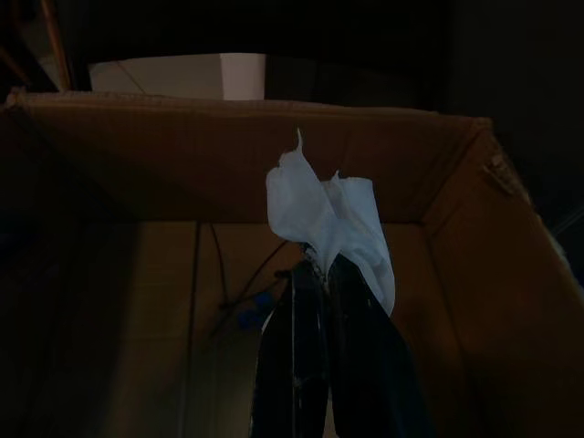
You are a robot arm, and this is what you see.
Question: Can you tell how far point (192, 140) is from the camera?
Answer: 31.1 centimetres.

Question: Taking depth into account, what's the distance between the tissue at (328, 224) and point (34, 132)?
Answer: 29.8 centimetres.

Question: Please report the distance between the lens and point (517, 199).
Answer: 29.5 centimetres.

